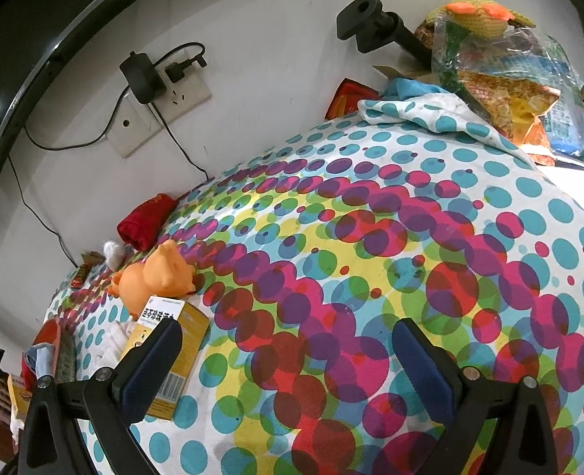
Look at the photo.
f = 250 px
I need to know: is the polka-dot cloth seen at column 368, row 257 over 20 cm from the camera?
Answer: No.
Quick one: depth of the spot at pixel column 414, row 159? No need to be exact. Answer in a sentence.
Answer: I'd estimate 20 cm.
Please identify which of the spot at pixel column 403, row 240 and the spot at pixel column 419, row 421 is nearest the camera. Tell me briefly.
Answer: Should be the spot at pixel column 419, row 421.
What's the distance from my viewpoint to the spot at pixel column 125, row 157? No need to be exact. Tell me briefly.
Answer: Looks like 32 cm.
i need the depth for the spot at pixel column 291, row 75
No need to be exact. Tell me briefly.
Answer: 30 cm.
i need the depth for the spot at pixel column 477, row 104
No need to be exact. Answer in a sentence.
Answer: I'd estimate 18 cm.
